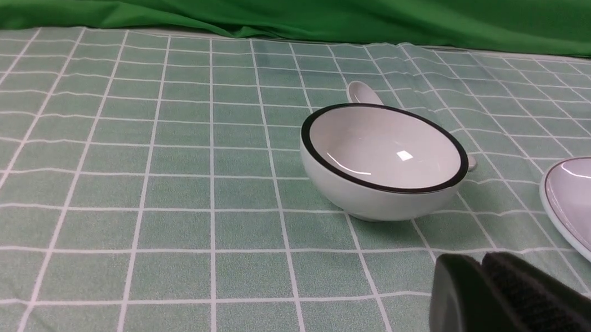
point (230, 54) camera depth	22 in
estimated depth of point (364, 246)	13 in
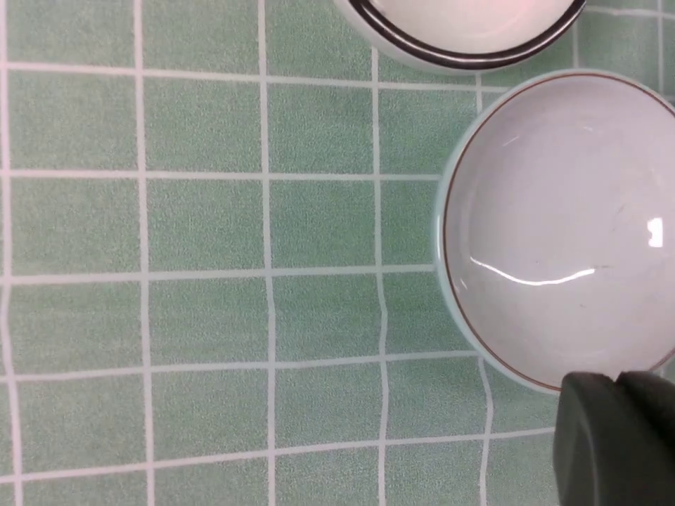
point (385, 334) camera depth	11 in
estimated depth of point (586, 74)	10 in
